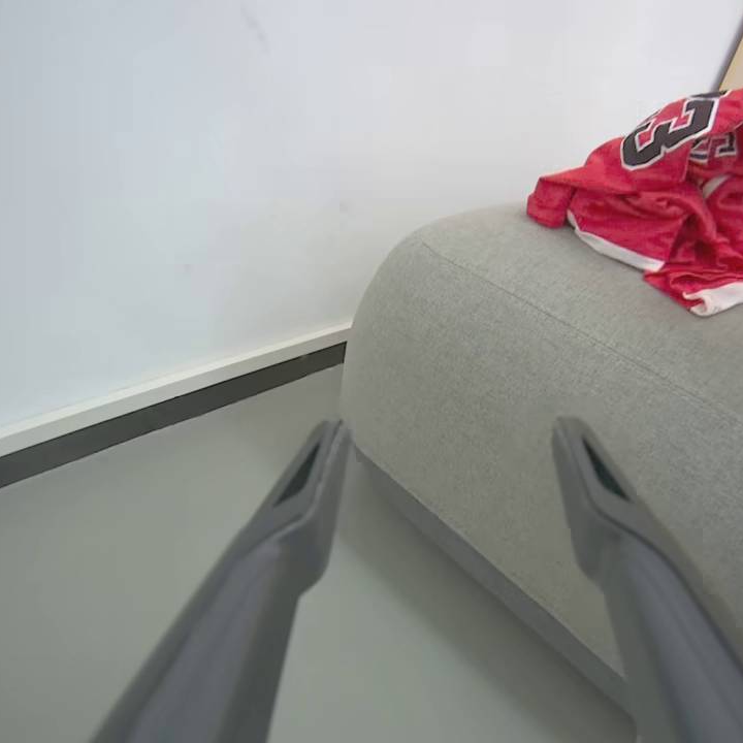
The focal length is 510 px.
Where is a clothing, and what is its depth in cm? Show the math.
Pixel: (692, 197)
Edge pixels: (647, 118), (717, 311)
Apparent span = √((717 − 647)² + (311 − 118)²) = 205 px
Actual span ≈ 15.3 cm
Distance = focal length × actual span ÷ apparent span = 510 × 15.3 ÷ 205 = 38.1 cm
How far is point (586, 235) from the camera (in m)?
0.42
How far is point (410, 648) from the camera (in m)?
0.48
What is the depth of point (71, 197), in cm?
42.5
